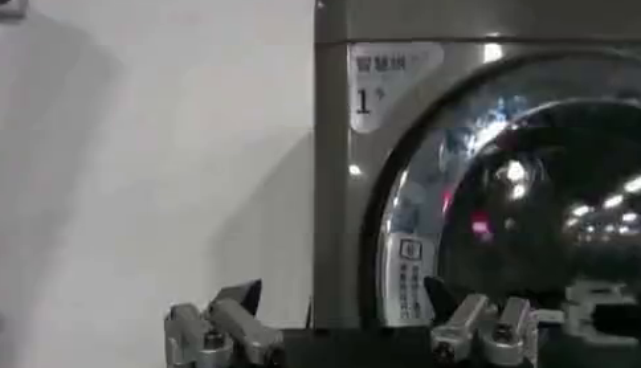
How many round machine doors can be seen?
Just one

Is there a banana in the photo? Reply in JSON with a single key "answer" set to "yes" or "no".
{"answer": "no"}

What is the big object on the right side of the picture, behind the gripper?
It is a grey front-loading laundry machine with a round door.

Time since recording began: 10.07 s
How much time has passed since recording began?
10.07 s

How far from the camera would you say the door at (566, 204) is (centimetres)? Answer in a sentence.
The camera sees the door at (566, 204) at a depth of 57 cm.

